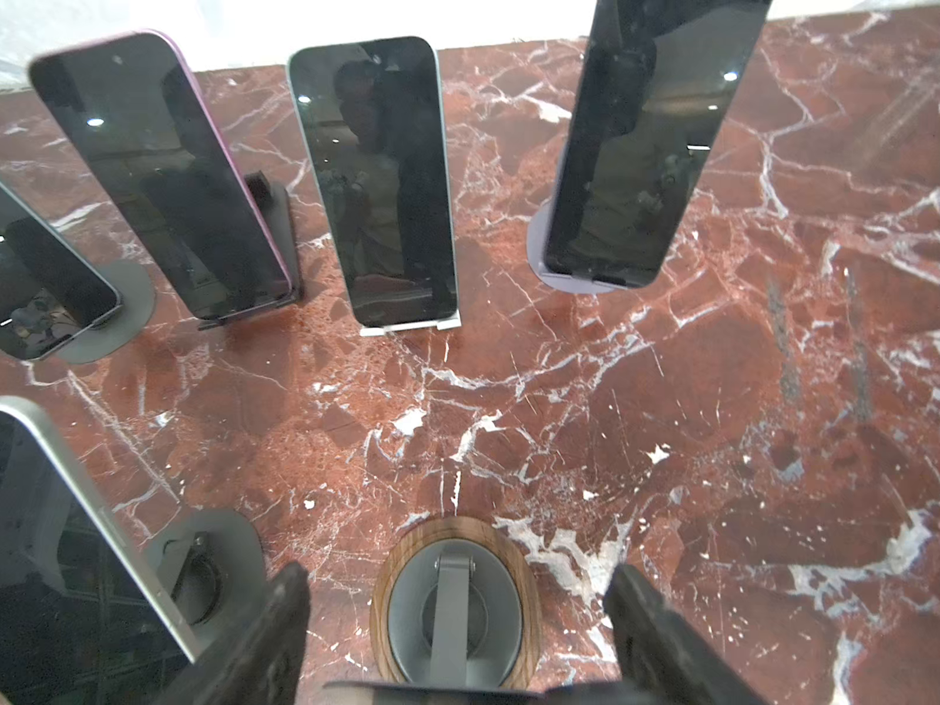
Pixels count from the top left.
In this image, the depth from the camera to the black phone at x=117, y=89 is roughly 20 cm.
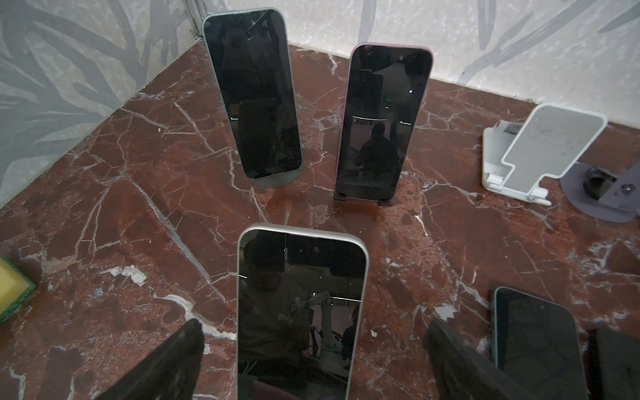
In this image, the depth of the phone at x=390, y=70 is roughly 20 cm.
